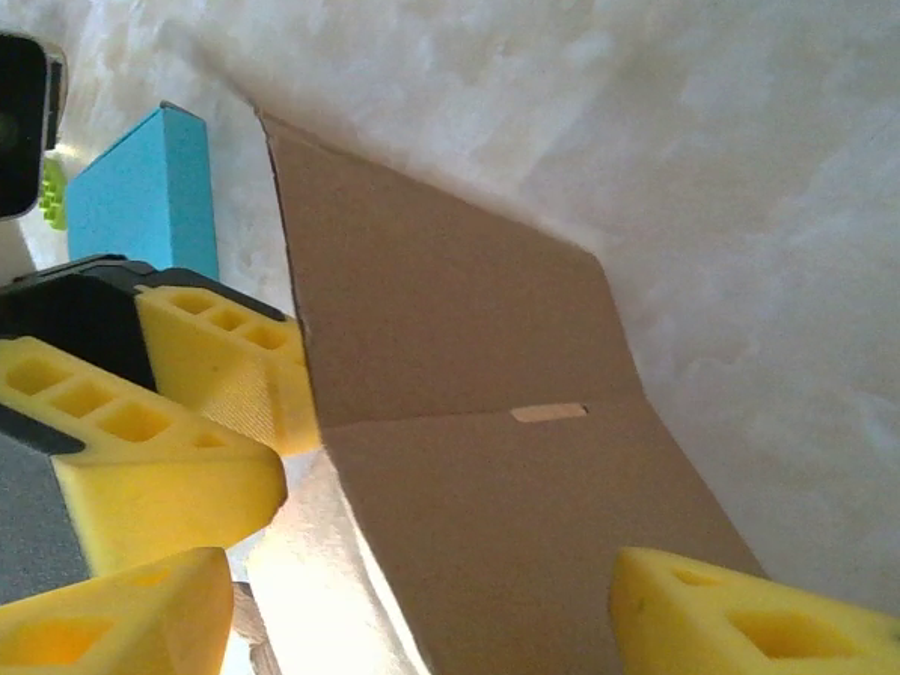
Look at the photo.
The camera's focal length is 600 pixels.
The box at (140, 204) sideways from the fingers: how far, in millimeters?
170 millimeters left
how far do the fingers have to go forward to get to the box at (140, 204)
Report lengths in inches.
approx. 11.8 inches
